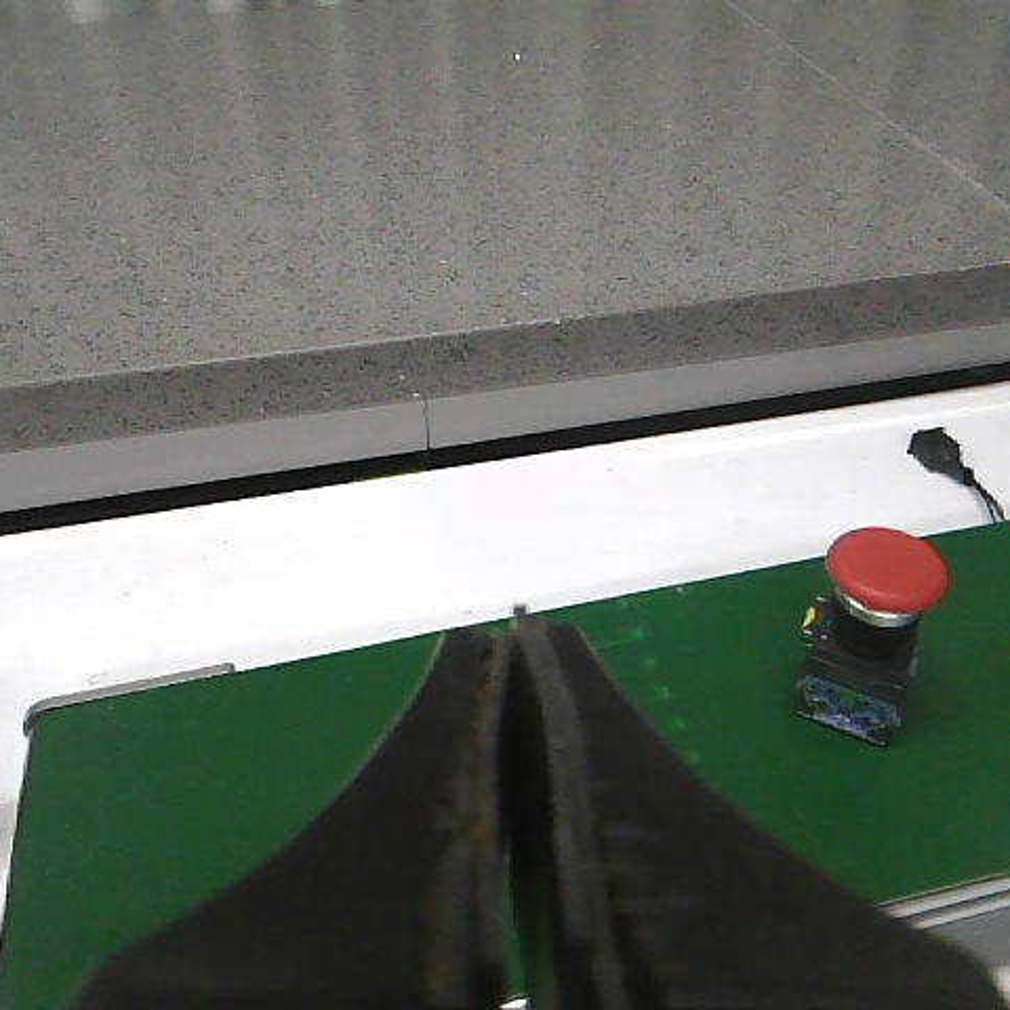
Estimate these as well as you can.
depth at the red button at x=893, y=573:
35.6cm
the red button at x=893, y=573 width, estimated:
3.8cm
